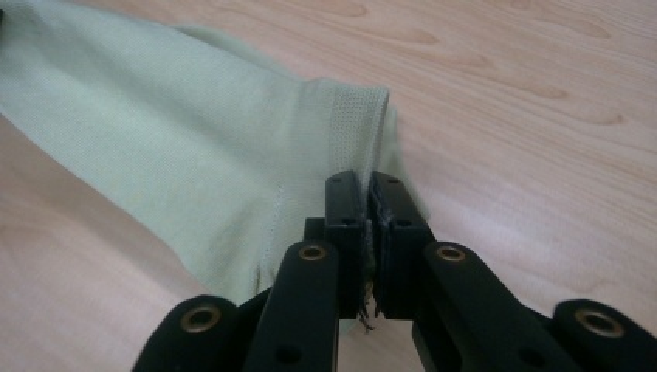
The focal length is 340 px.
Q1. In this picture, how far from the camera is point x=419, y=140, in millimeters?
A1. Estimated at 192 mm.

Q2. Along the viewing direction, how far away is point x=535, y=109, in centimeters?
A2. I'd say 19.9 cm.

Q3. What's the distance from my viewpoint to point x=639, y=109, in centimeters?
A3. Roughly 20.0 cm from the viewpoint.

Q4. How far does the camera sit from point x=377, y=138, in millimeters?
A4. Maybe 115 mm.

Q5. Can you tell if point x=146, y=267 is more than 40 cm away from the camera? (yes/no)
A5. No

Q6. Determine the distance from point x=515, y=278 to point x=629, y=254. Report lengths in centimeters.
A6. Roughly 6.2 cm in a straight line.

